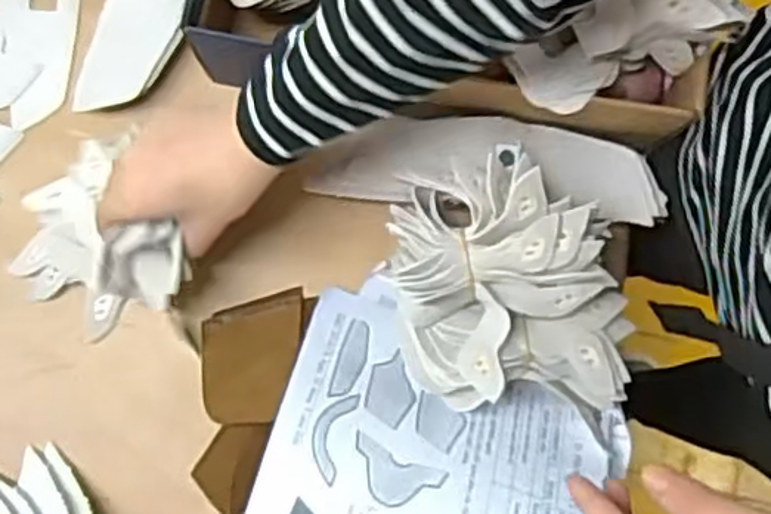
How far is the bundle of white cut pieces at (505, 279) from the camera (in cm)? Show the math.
Opposite edges: (497, 147), (497, 401)
Actual size ≈ 16.1 cm
Size in the image = 401 - 147 = 254 px
Focal length ≈ 900 px
Depth = focal length · actual size / size in the image = 900 · 16.1 / 254 = 57.0 cm
